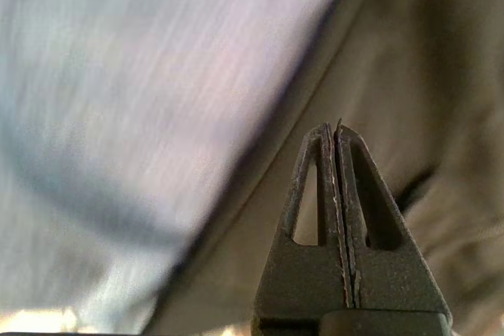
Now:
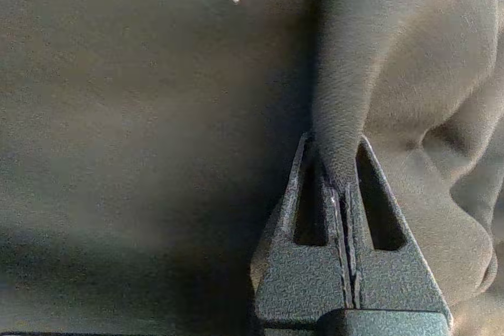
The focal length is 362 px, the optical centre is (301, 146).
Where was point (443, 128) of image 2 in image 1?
out of view
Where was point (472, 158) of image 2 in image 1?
out of view
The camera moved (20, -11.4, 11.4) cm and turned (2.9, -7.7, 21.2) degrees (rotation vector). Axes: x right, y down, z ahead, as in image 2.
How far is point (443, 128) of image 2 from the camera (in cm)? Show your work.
In image 1: out of view, so can't triangulate
Depth by eye ≈ 17.1 cm
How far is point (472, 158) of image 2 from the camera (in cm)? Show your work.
In image 1: out of view, so can't triangulate
Depth by eye ≈ 17.8 cm
